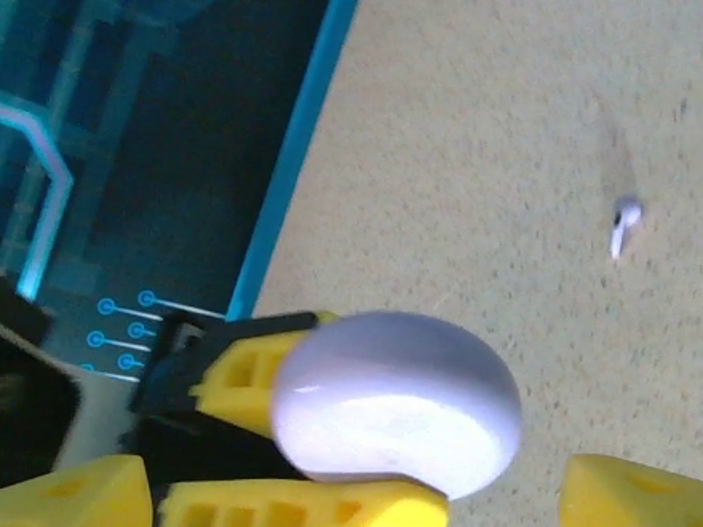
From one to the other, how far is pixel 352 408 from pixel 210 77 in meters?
0.635

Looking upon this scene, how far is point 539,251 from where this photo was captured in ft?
1.292

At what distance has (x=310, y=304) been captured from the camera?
0.587 m

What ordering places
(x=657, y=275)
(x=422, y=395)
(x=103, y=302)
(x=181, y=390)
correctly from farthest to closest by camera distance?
(x=103, y=302) → (x=657, y=275) → (x=181, y=390) → (x=422, y=395)

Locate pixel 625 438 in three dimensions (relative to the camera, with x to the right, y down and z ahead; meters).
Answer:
(0.140, 0.089, 0.321)

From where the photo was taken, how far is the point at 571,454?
1.119 feet

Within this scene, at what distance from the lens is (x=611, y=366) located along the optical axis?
13.25 inches

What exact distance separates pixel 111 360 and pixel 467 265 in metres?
0.431

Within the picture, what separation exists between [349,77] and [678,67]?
353 millimetres

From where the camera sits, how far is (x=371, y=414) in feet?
0.362

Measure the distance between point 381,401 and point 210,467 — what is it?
0.283ft

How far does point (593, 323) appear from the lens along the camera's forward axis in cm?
35.2

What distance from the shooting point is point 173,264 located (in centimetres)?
69.8

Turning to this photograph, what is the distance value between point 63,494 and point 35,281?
61.5cm

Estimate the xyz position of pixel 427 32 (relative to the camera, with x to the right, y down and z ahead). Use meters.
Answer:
(0.067, -0.205, 0.552)

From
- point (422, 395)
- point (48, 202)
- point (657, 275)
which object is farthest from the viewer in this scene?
point (48, 202)

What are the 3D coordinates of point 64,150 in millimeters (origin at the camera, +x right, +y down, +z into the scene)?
(-286, -112, 617)

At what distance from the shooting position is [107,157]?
25.17 inches

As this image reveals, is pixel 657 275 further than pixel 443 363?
Yes

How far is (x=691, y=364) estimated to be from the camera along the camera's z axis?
0.305m

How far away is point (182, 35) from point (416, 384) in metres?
0.639

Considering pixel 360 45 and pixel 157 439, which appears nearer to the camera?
pixel 157 439

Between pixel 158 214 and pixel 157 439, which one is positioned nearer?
pixel 157 439
